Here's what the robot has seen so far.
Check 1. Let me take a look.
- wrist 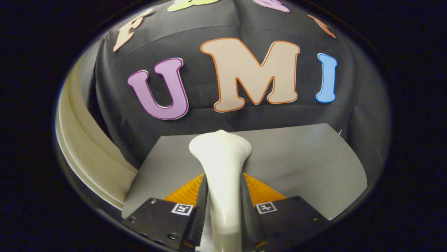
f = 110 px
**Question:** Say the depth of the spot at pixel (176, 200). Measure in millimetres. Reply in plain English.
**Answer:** It's 74 mm away.

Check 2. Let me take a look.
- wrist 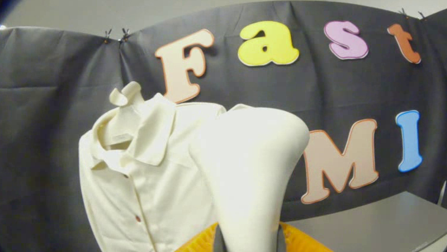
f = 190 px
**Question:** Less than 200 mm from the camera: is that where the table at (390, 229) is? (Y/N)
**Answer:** N

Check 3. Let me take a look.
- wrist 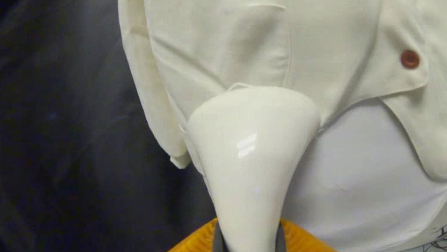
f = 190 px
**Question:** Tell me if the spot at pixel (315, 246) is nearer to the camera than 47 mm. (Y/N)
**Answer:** N

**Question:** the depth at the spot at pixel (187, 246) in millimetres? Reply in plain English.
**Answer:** Looks like 90 mm.

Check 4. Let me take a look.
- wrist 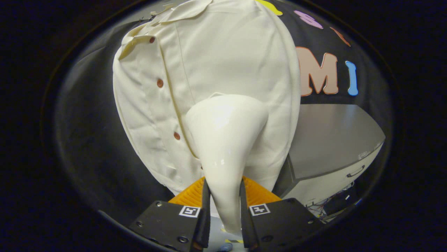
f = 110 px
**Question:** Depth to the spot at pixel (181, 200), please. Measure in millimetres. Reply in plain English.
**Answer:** It's roughly 76 mm from the lens.

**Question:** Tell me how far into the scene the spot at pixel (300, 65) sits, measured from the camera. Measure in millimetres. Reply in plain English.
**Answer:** The spot at pixel (300, 65) sits about 329 mm away.

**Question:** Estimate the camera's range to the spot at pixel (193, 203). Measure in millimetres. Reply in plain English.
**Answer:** Somewhere near 73 mm.

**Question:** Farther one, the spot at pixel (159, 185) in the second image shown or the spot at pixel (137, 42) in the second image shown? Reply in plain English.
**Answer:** The spot at pixel (137, 42) in the second image shown.

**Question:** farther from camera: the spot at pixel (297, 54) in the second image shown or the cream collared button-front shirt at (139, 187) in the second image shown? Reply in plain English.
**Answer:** That would be the spot at pixel (297, 54) in the second image shown.

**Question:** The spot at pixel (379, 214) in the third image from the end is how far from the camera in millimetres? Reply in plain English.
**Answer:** Roughly 359 mm from the viewpoint.

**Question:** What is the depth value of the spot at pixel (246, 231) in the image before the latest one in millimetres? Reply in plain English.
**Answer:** The depth is 98 mm.

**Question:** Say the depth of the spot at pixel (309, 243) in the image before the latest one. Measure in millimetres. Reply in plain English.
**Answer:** 82 mm or so.

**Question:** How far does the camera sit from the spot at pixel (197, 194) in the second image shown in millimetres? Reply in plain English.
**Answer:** I'd estimate 302 mm.

